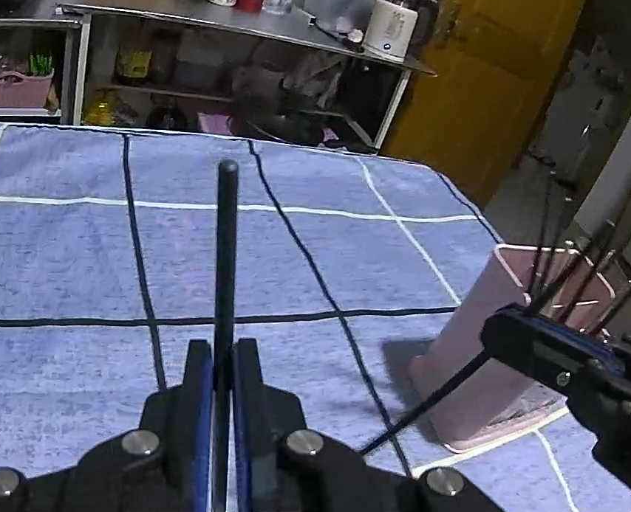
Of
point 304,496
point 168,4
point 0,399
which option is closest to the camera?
point 304,496

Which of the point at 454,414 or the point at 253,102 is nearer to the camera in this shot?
the point at 454,414

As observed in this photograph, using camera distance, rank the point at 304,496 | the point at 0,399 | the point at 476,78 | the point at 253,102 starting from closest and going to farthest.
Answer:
the point at 304,496 → the point at 0,399 → the point at 253,102 → the point at 476,78

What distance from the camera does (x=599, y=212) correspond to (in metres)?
2.696

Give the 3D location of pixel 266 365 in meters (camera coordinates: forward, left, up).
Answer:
(0.341, 0.036, -0.084)

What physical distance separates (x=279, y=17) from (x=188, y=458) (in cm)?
154.8

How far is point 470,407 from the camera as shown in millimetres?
324

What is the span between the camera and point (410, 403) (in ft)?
1.183

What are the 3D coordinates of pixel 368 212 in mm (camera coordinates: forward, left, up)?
(571, -67, 54)

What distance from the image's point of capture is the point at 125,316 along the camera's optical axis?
0.320 m

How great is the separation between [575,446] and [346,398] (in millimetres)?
271

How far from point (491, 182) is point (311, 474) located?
2276 millimetres

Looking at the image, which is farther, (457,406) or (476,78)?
(476,78)

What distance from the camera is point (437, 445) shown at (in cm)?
33.8

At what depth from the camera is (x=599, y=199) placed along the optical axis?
269.0cm

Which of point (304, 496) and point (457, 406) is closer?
point (304, 496)

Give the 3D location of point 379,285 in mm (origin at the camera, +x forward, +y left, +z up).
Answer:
(461, -66, -30)

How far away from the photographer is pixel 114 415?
26.0 cm

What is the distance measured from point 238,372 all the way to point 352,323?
0.306 meters

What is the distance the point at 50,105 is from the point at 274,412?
123.2cm

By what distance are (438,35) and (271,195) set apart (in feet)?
4.111

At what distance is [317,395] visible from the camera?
33.5 cm

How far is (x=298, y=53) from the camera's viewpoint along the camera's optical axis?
1.488 m
